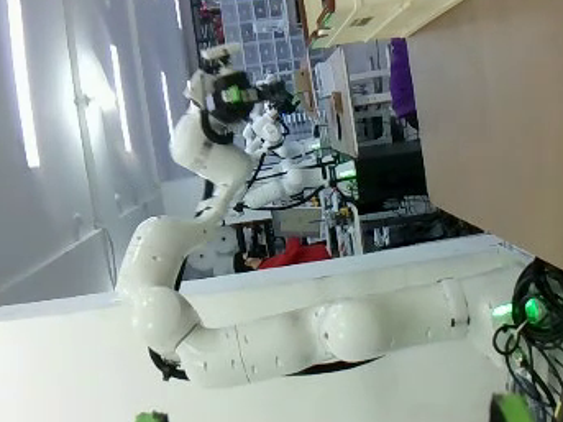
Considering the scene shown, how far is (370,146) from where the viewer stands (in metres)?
3.791

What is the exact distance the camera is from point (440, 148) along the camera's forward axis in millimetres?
1051

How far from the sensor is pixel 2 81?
9.564ft

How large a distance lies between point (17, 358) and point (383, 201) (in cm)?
239.7

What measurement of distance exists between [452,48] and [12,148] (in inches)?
107.00

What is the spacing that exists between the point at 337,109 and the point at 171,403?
176.6 cm

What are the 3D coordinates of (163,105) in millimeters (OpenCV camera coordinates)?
(-1457, -1301, 7141)

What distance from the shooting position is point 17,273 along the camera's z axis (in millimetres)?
2860

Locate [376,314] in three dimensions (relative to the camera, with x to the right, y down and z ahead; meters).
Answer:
(0.156, 0.169, 0.954)

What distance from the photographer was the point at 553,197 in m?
0.636

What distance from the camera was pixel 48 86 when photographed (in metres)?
3.611

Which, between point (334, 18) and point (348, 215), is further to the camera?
point (348, 215)

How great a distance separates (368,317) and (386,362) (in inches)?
46.10

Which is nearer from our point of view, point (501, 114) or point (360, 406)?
point (501, 114)

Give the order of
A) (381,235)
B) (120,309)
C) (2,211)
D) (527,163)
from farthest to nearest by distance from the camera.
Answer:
(381,235) > (2,211) > (120,309) > (527,163)

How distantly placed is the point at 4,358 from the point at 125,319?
1.745 feet

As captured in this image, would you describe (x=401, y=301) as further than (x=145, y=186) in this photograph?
No

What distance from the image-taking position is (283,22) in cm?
735.2

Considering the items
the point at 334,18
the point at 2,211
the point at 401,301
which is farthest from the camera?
the point at 2,211

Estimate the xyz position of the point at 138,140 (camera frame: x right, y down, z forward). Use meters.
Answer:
(-1.473, -0.733, 5.970)

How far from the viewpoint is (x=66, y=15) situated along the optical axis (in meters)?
4.034

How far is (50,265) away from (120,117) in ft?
7.717

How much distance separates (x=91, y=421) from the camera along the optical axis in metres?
2.064
